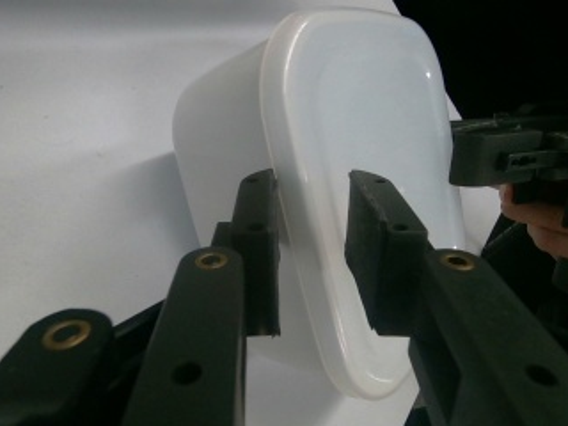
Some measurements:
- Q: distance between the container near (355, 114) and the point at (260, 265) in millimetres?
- About 74 millimetres apart.
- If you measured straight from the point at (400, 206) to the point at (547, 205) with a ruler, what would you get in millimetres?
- Estimated: 185 millimetres.
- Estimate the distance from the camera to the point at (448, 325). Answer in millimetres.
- Somewhere near 62 millimetres.
